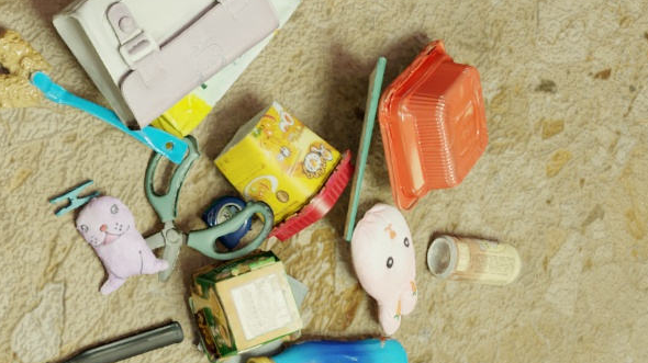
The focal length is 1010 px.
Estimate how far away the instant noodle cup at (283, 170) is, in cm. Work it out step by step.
Opposite edges: (251, 119), (326, 213)
Actual size ≈ 13.9 cm
Size in the image = √((326 - 251)² + (213 - 119)²) = 120 px
Depth = focal length · actual size / size in the image = 1010 · 13.9 / 120 = 117.0 cm
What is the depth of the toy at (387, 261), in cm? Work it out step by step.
Opposite edges: (371, 206), (396, 330)
Actual size ≈ 15.9 cm
Size in the image = √((396 - 371)² + (330 - 206)²) = 126 px
Depth = focal length · actual size / size in the image = 1010 · 15.9 / 126 = 127.5 cm
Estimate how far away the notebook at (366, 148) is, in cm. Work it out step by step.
Opposite edges: (382, 56), (345, 241)
Actual size ≈ 22.3 cm
Size in the image = √((382 - 345)² + (241 - 56)²) = 189 px
Depth = focal length · actual size / size in the image = 1010 · 22.3 / 189 = 119.2 cm
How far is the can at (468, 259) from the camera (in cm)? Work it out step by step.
Opposite edges: (426, 254), (521, 265)
Actual size ≈ 12.5 cm
Size in the image = √((521 - 426)² + (265 - 254)²) = 96 px
Depth = focal length · actual size / size in the image = 1010 · 12.5 / 96 = 131.5 cm
